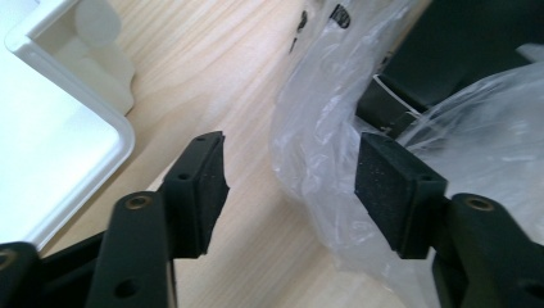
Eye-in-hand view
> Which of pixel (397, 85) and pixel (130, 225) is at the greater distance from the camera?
Of the two, pixel (397, 85) and pixel (130, 225), the farther is pixel (397, 85).
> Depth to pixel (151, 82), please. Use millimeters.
Seen from the camera, pixel (151, 82) lies at a depth of 168 mm.
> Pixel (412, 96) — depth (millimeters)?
In this image, the depth of pixel (412, 96) is roughly 127 mm.
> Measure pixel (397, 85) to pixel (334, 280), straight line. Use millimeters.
A string stretched from pixel (397, 85) to pixel (334, 280) would measure 100 mm.
